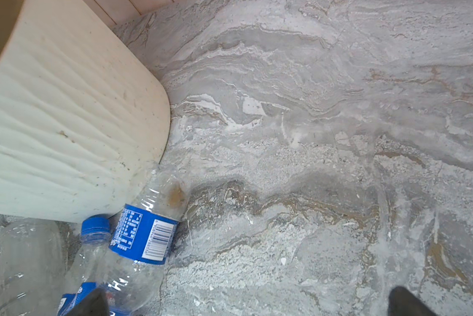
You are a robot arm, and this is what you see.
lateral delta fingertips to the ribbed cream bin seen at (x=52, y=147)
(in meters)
0.166 m to the left
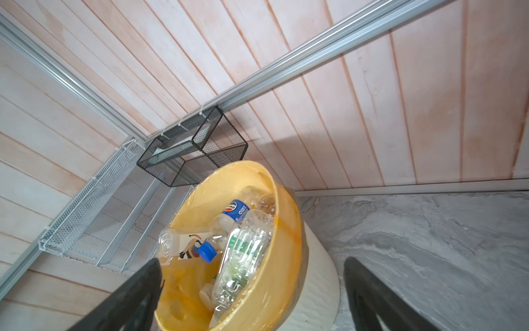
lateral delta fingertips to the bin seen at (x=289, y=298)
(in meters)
0.050 m to the right
